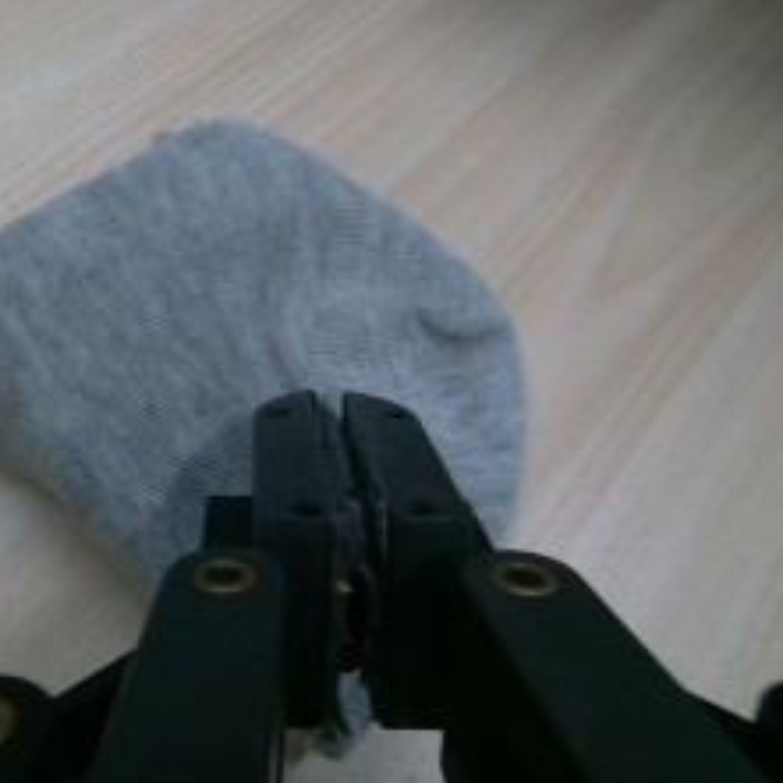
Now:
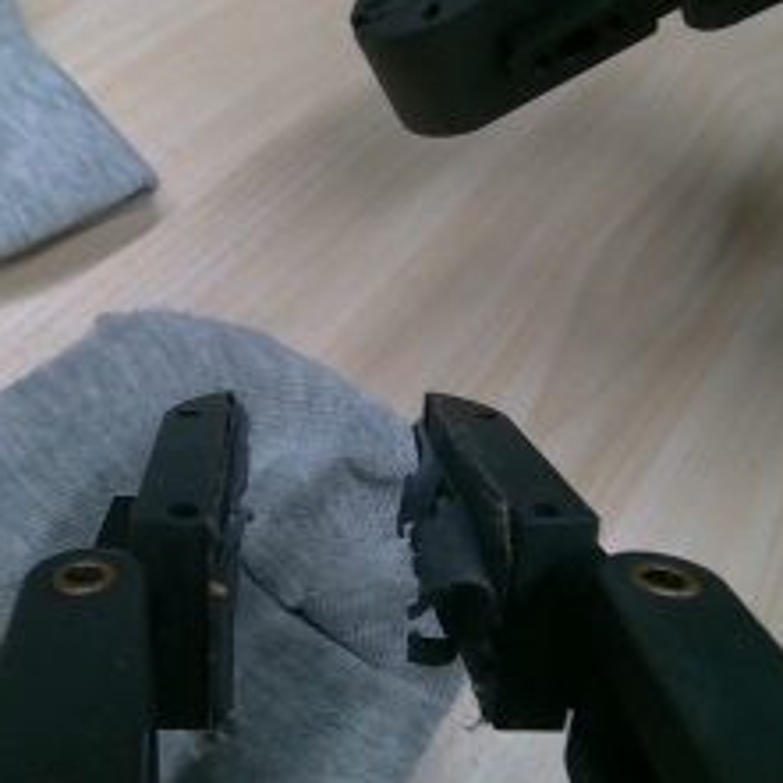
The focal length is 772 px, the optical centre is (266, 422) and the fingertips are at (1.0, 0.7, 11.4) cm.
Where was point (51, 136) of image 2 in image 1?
out of view
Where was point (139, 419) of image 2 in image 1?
[212, 236]
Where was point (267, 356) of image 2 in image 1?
[347, 190]
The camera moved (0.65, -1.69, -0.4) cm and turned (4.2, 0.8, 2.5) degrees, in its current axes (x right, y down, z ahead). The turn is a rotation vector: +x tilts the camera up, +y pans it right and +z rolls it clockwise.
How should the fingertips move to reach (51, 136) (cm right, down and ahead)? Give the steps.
In image 1: out of view, so can't triangulate
Depth by eye ≈ 15.3 cm
Right of the camera = (x - centre x) * depth / focal length = (51 - 266) * 15.3 / 772 = -4.3 cm
Down from the camera = (y - centre y) * depth / focal length = (136 - 422) * 15.3 / 772 = -5.7 cm
Offset = (right, down, depth) - fingertips = (-4.3, -5.7, 15.3) - (1.0, 0.7, 11.4) = (-5.3, -6.4, 3.9) cm
Would closing now pinch that exact spot? no
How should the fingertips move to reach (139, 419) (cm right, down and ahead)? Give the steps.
In image 1: (212, 236)
Lens distortion: small
With the camera's turn undone = (212, 236) rotated by (-4.2, -0.8, -2.5) degrees = (195, 297)
Shift in y = 297 - 419 = -122 px
Pixels from centre = 297 - 422 = -125 px
Depth = (focal length * move down - pixels from centre * move ahead) / shift = (772 * (-1.69) - (-125) * (-0.4)) / (-122) = (-1304.68 - 50) / (-122) = -1354.68 / (-122) = 11.1 cm
Right of the camera = (x - centre x) * depth / focal length = (139 - 266) * 11.1 / 772 = -1.8 cm
Down from the camera = (y - centre y) * depth / focal length = (419 - 422) * 11.1 / 772 = 0.0 cm
Offset = (right, down, depth) - fingertips = (-1.8, 0.0, 11.1) - (1.0, 0.7, 11.4) = (-2.8, -0.7, -0.3) cm
Would closing now pinch that exact spot? maybe
